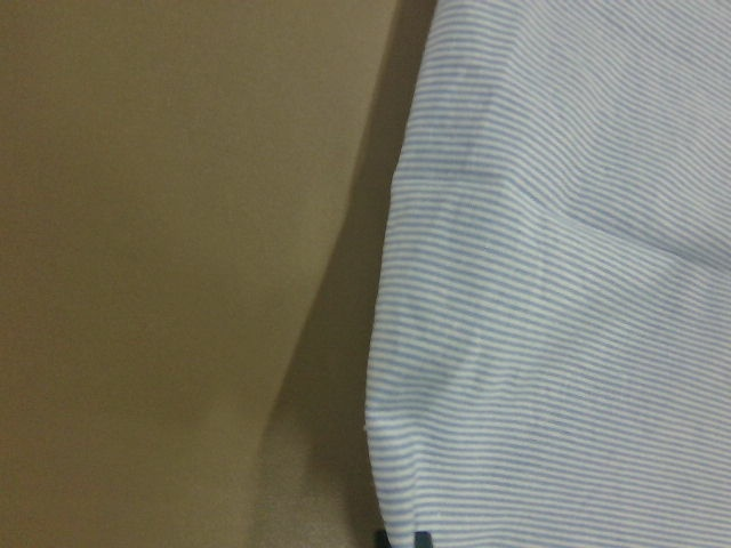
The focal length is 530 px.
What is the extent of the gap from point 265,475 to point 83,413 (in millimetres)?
54

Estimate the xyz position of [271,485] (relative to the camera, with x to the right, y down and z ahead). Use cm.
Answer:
(-2.9, 6.3, 16.1)

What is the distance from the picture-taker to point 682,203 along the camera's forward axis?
196 mm

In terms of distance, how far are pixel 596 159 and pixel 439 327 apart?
9.0 cm

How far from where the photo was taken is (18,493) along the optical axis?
0.460ft

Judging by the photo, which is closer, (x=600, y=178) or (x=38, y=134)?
(x=38, y=134)

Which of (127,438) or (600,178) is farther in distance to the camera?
(600,178)

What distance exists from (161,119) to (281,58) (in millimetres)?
40

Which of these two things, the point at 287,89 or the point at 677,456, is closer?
the point at 287,89

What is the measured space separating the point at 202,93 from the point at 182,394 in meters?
0.087

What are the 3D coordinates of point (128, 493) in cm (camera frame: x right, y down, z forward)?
(-6.7, 6.1, 14.9)

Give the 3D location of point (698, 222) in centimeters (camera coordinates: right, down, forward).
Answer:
(12.4, -2.1, 19.8)

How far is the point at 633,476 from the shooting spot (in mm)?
185

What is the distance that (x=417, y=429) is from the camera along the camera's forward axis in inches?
6.03

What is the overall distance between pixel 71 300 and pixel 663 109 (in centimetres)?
21.2

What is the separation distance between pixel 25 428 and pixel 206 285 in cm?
6.0

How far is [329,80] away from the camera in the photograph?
0.164 metres

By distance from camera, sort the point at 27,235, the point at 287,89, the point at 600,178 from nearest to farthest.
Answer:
1. the point at 27,235
2. the point at 287,89
3. the point at 600,178

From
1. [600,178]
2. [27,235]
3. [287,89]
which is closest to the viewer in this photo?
[27,235]

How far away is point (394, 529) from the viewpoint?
147mm

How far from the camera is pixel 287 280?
0.529ft

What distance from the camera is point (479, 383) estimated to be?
0.524ft

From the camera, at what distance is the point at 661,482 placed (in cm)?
18.9
